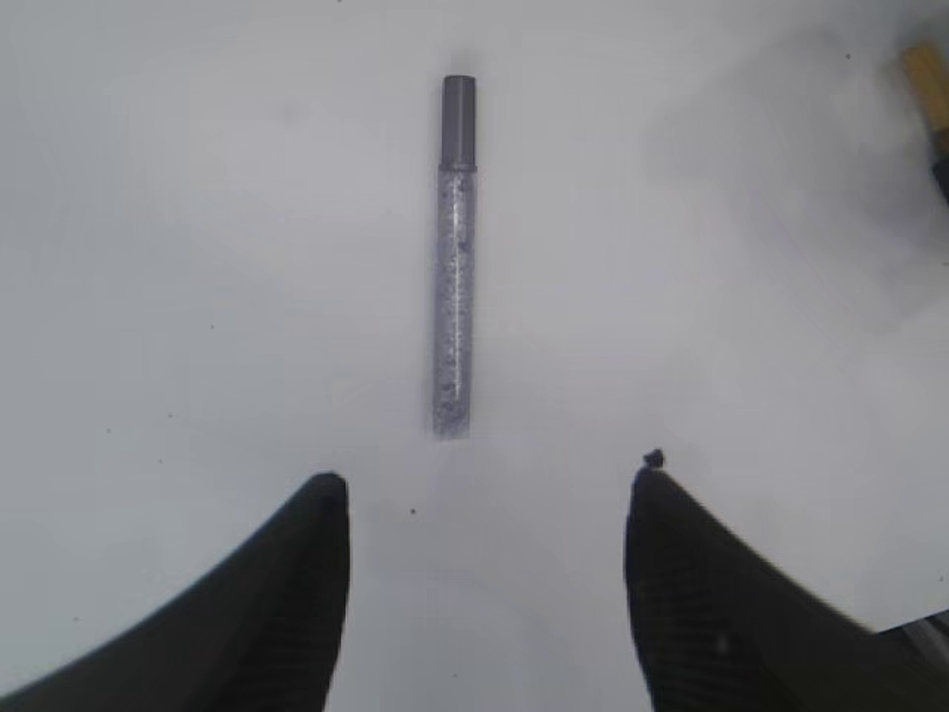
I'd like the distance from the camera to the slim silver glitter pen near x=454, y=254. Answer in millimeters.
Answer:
approximately 259 mm
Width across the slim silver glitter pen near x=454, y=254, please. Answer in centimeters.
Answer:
approximately 1.4 cm
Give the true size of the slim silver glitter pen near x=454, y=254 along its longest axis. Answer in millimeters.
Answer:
approximately 129 mm
